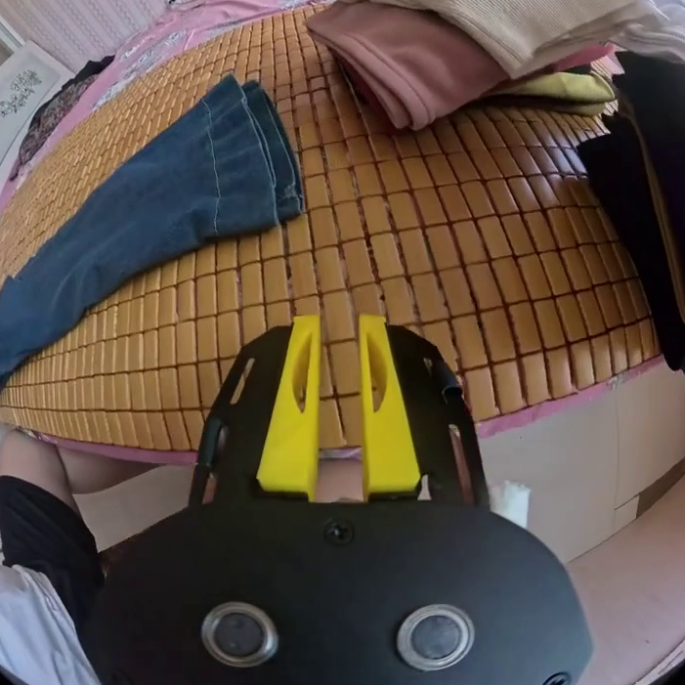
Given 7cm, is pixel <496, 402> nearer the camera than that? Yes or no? No.
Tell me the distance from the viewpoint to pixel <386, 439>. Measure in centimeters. 7.0cm.
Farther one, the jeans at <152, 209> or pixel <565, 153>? The jeans at <152, 209>.
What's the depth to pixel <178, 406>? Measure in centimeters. 20.0cm.
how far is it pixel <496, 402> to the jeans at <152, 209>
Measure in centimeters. 36.3cm.
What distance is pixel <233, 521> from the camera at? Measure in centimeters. 4.8cm.
